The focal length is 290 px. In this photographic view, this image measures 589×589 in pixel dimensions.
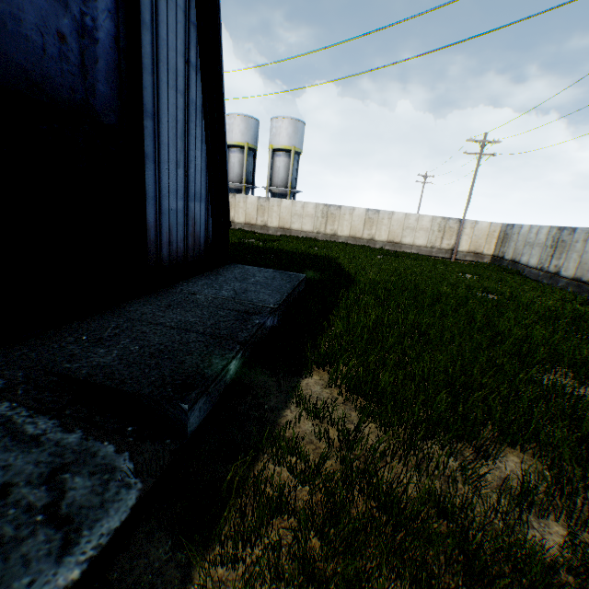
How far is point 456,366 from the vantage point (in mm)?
6141

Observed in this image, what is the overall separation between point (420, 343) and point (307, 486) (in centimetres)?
550

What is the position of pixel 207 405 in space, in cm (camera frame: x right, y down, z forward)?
(-121, 155, 411)

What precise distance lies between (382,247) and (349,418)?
83.3 ft

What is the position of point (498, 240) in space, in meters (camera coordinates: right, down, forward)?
(18.21, -4.81, 26.31)

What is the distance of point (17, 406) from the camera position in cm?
334

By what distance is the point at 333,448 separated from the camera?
4.02m

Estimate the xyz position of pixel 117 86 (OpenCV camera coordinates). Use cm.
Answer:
(-349, -409, 580)

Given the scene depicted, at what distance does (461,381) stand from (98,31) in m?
9.08

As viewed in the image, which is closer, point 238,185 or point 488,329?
point 488,329

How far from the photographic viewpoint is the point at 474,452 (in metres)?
4.20

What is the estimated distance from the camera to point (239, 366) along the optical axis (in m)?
5.23

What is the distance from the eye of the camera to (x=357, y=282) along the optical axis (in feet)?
42.8

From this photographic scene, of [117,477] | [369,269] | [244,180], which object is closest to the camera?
[117,477]

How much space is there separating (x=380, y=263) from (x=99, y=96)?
15519mm

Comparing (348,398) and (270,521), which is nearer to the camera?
(270,521)

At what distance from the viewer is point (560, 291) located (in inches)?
617

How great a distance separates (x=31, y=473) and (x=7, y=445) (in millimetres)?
439

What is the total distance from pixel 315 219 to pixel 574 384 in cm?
2527

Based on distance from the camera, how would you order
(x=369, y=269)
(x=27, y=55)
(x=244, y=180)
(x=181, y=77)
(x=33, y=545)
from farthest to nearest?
1. (x=244, y=180)
2. (x=369, y=269)
3. (x=181, y=77)
4. (x=27, y=55)
5. (x=33, y=545)

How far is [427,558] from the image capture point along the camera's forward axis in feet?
8.48

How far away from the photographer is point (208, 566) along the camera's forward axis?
251cm
